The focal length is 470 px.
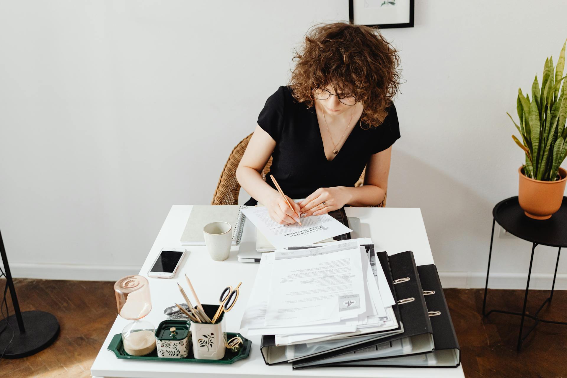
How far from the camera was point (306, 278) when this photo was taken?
1167 mm

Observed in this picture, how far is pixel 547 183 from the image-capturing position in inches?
76.3

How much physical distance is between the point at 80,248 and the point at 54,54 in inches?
43.2

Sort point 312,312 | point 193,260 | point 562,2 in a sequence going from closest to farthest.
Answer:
point 312,312
point 193,260
point 562,2

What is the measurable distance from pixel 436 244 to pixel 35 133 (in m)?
2.22

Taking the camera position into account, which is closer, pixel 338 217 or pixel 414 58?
pixel 338 217

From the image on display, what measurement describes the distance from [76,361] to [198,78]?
143 centimetres

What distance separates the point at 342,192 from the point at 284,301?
0.64 m

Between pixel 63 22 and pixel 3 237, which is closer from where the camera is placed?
pixel 63 22

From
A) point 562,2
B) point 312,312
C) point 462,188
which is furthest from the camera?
point 462,188

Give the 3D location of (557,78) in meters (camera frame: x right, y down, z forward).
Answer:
(1.09, -0.44, 1.87)

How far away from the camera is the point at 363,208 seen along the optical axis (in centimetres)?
164

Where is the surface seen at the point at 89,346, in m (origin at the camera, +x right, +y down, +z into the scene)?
(-0.92, 0.75, 2.23)

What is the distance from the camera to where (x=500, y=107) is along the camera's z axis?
222cm

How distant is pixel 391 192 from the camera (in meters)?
2.47

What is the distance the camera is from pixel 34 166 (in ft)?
8.27

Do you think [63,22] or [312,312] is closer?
[312,312]

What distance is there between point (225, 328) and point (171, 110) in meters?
1.56

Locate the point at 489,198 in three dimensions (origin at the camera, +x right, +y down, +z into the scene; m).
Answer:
(1.06, 0.05, 2.43)

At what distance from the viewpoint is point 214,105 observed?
7.64 feet

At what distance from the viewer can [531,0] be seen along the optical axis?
2.04 metres

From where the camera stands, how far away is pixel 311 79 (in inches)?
59.3

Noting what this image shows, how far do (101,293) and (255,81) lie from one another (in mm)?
1471
